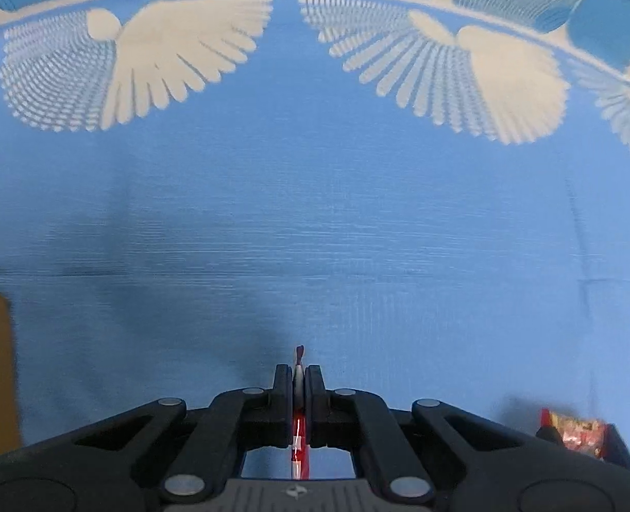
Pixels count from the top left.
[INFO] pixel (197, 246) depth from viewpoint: 214 mm
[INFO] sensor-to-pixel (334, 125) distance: 252 mm
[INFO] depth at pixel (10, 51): 246 mm
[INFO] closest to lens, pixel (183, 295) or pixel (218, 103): pixel (183, 295)
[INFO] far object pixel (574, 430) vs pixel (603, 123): pixel (603, 123)
